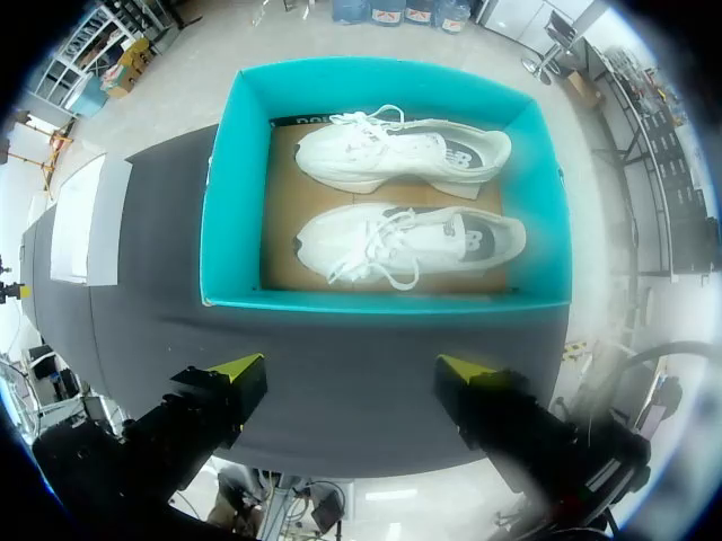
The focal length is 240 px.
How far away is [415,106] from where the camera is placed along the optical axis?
0.909 feet

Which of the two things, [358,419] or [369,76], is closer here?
[369,76]

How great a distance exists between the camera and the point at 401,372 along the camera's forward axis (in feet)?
1.145

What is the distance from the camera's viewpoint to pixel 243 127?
233mm

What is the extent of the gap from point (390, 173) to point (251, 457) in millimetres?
577

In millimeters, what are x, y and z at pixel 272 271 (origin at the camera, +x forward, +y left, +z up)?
(337, 119, 4)

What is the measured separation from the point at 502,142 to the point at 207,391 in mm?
351

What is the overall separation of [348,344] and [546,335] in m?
0.396

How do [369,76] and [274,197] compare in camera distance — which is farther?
[274,197]

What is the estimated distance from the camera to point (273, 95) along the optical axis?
25.0 centimetres

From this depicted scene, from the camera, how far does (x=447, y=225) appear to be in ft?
0.770

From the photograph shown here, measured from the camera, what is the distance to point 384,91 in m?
0.252

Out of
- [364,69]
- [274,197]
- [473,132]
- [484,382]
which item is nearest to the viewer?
[484,382]

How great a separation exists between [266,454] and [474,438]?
0.471 metres

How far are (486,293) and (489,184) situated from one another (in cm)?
18.3

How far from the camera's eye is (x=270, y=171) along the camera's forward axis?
33.3 cm

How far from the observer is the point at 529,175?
0.250m

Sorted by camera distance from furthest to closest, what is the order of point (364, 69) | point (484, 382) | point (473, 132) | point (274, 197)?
point (274, 197) → point (473, 132) → point (364, 69) → point (484, 382)

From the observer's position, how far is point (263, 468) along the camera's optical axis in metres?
0.352

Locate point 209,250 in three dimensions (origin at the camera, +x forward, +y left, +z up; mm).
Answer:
(196, 137, 22)

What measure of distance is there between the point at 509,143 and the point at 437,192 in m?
0.142

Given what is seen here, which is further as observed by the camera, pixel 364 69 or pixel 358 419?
pixel 358 419

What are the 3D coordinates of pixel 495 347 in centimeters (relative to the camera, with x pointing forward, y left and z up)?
(34.9, -24.9, -13.0)
